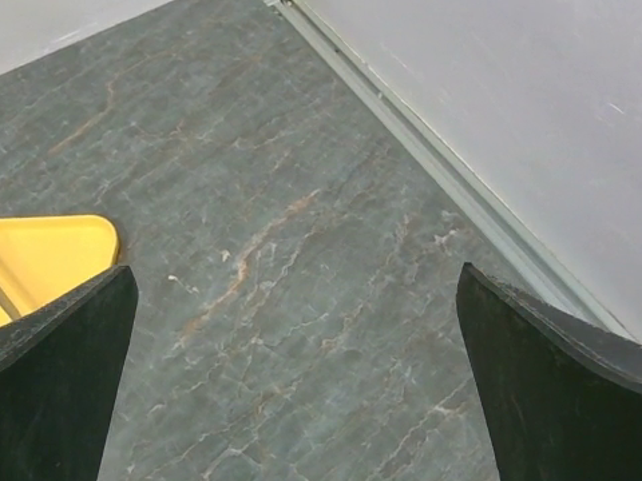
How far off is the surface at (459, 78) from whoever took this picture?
0.49 m
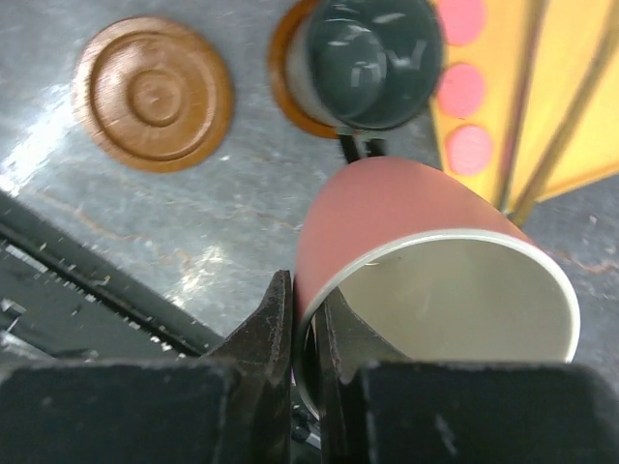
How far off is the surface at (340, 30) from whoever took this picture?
0.25 m
